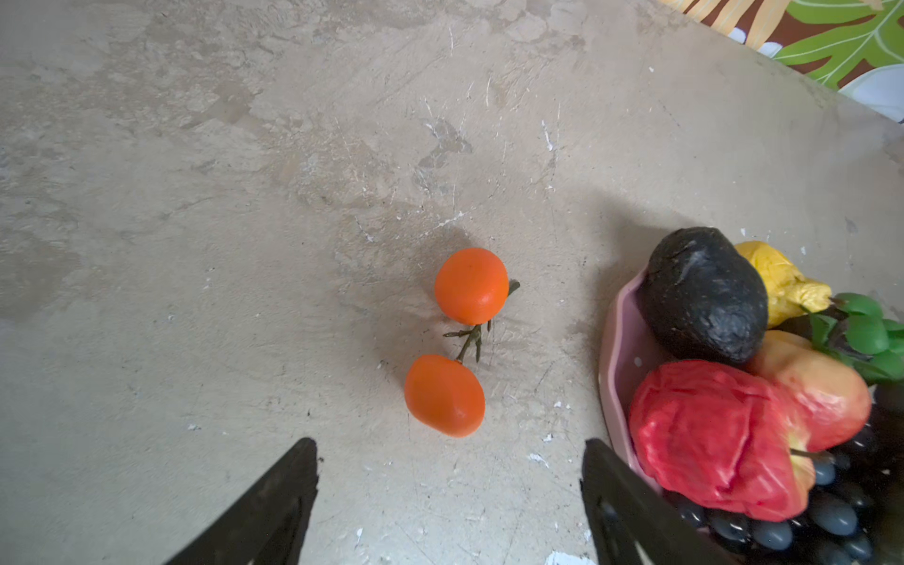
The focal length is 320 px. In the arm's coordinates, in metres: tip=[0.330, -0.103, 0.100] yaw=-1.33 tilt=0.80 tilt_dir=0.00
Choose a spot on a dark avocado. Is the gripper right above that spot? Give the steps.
Dark avocado: pixel (704, 301)
Going straight down, the gripper lands at: (408, 427)
Error right in the picture ~ 0.154 m
Error up in the picture ~ 0.061 m
Picture right, in the arm's axes = (cos(yaw), sin(yaw)) = (cos(-1.33), sin(-1.33)) = (0.238, -0.971)
Picture up, in the arm's axes = (-sin(yaw), cos(yaw)) = (0.971, 0.238)
Move = error right * picture right + error up * picture up = 0.154 * (0.238, -0.971) + 0.061 * (0.971, 0.238) = (0.096, -0.135) m
Target = tip + move = (0.330, -0.103) + (0.096, -0.135) = (0.426, -0.238) m
Distance to move = sqrt(0.096**2 + (-0.135)**2) = 0.166 m
Lined up (within 0.02 m)? 0.166 >= 0.02, so no
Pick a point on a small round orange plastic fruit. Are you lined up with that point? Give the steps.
Small round orange plastic fruit: pixel (444, 391)
Going straight down, the gripper lands at: (408, 427)
Error right in the picture ~ 0.012 m
Error up in the picture ~ 0.018 m
Picture right, in the arm's axes = (cos(yaw), sin(yaw)) = (cos(-1.33), sin(-1.33)) = (0.238, -0.971)
Picture up, in the arm's axes = (-sin(yaw), cos(yaw)) = (0.971, 0.238)
Move = error right * picture right + error up * picture up = 0.012 * (0.238, -0.971) + 0.018 * (0.971, 0.238) = (0.020, -0.007) m
Target = tip + move = (0.330, -0.103) + (0.020, -0.007) = (0.350, -0.110) m
Distance to move = sqrt(0.020**2 + (-0.007)**2) = 0.021 m
Lined up (within 0.02 m)? 0.021 >= 0.02, so no
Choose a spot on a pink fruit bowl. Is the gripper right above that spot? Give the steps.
Pink fruit bowl: pixel (632, 354)
Going straight down, the gripper lands at: (408, 427)
Error right in the picture ~ 0.146 m
Error up in the picture ~ 0.038 m
Picture right, in the arm's axes = (cos(yaw), sin(yaw)) = (cos(-1.33), sin(-1.33)) = (0.238, -0.971)
Picture up, in the arm's axes = (-sin(yaw), cos(yaw)) = (0.971, 0.238)
Move = error right * picture right + error up * picture up = 0.146 * (0.238, -0.971) + 0.038 * (0.971, 0.238) = (0.072, -0.133) m
Target = tip + move = (0.330, -0.103) + (0.072, -0.133) = (0.402, -0.236) m
Distance to move = sqrt(0.072**2 + (-0.133)**2) = 0.151 m
Lined up (within 0.02 m)? 0.151 >= 0.02, so no
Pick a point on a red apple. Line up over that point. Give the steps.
Red apple: pixel (717, 426)
Going straight down, the gripper lands at: (408, 427)
Error right in the picture ~ 0.131 m
Error up in the picture ~ 0.003 m
Picture right, in the arm's axes = (cos(yaw), sin(yaw)) = (cos(-1.33), sin(-1.33)) = (0.238, -0.971)
Picture up, in the arm's axes = (-sin(yaw), cos(yaw)) = (0.971, 0.238)
Move = error right * picture right + error up * picture up = 0.131 * (0.238, -0.971) + 0.003 * (0.971, 0.238) = (0.034, -0.126) m
Target = tip + move = (0.330, -0.103) + (0.034, -0.126) = (0.364, -0.229) m
Distance to move = sqrt(0.034**2 + (-0.126)**2) = 0.131 m
Lined up already (within 0.02 m)? 0.131 >= 0.02, so no
